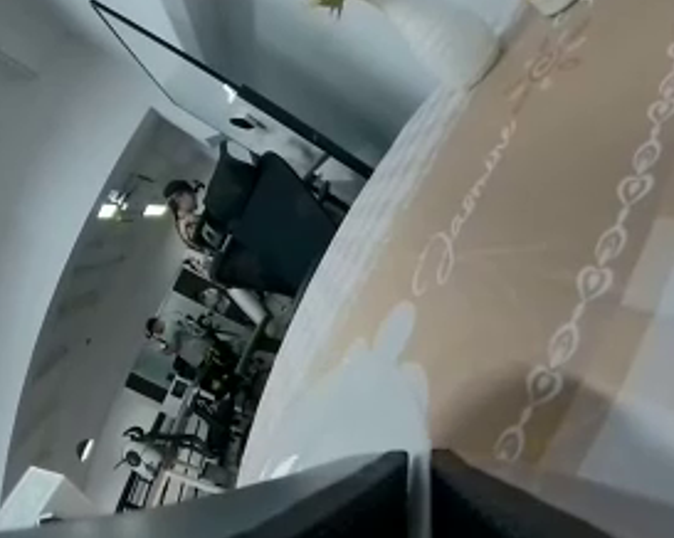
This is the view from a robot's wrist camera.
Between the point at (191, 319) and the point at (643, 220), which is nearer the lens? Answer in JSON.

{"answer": "point at (643, 220)"}

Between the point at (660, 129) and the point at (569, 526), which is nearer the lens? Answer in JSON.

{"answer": "point at (569, 526)"}

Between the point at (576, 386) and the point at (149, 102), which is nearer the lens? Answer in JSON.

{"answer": "point at (576, 386)"}

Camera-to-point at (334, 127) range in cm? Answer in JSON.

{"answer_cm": 192.4}

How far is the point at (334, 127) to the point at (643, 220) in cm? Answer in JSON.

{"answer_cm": 195.0}

